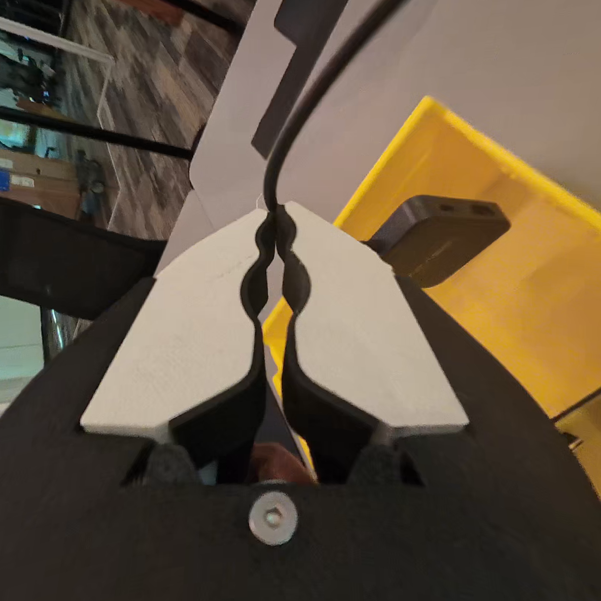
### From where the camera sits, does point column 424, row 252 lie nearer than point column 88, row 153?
Yes

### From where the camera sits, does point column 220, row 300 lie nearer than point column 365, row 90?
Yes

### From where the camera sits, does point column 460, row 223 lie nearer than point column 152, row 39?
Yes

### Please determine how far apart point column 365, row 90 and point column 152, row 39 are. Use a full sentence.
The real-world distance between point column 365, row 90 and point column 152, row 39 is approximately 120.3 in.

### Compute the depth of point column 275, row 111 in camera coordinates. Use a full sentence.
Judging by eye, point column 275, row 111 is 18.0 in from the camera.

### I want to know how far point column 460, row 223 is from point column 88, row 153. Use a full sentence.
A straight line from point column 460, row 223 to point column 88, row 153 would be 182.2 in long.

